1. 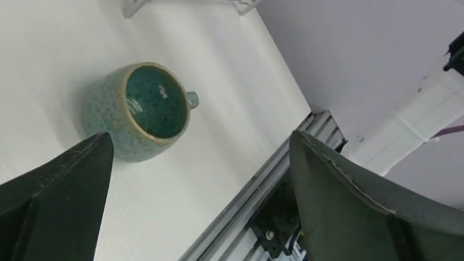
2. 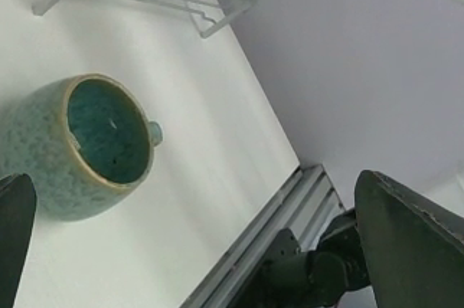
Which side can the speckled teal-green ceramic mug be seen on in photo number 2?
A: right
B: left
B
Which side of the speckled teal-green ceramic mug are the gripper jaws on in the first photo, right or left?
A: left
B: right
B
